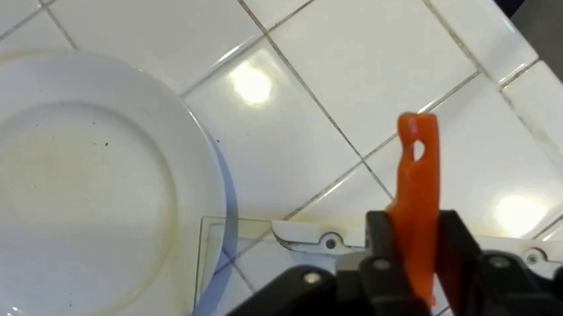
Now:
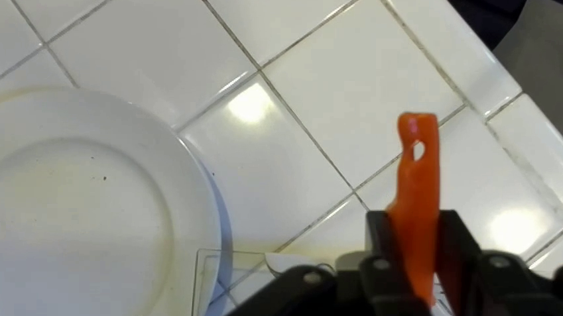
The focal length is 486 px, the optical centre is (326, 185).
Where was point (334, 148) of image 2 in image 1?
[343, 116]
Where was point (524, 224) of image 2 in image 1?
[539, 196]
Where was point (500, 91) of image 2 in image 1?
[517, 58]
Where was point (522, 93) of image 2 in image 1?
[538, 60]
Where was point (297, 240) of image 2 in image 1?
[305, 209]
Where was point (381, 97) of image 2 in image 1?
[392, 63]
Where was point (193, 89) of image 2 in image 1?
[198, 54]
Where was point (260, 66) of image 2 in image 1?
[267, 30]
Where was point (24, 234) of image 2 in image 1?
[24, 200]
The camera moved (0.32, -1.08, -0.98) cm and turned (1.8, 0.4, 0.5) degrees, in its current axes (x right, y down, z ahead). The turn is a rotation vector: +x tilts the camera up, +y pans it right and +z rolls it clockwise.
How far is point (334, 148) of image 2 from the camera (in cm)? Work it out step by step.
In image 1: (343, 116)
Lens distortion: small
Without the rotation = (343, 116) rotated by (-1.8, -0.4, -0.5) degrees = (339, 131)
Parallax in y = 131 - 148 = -17 px
Pixels from centre = 131 - 185 = -54 px
Depth = (focal length * move down - pixels from centre * move ahead) / parallax = (486 * (-1.08) - (-54) * (-0.98)) / (-17) = (-524.88 - 52.92) / (-17) = -577.8 / (-17) = 34.0 cm
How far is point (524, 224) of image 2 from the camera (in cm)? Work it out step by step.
In image 1: (539, 196)
Lens distortion: small
Without the rotation = (539, 196) rotated by (-1.8, -0.4, -0.5) degrees = (535, 209)
Parallax in y = 209 - 224 = -15 px
Pixels from centre = 209 - 185 = 24 px
Depth = (focal length * move down - pixels from centre * move ahead) / parallax = (486 * (-1.08) - 24 * (-0.98)) / (-15) = (-524.88 - (-23.52)) / (-15) = -501.36 / (-15) = 33.4 cm
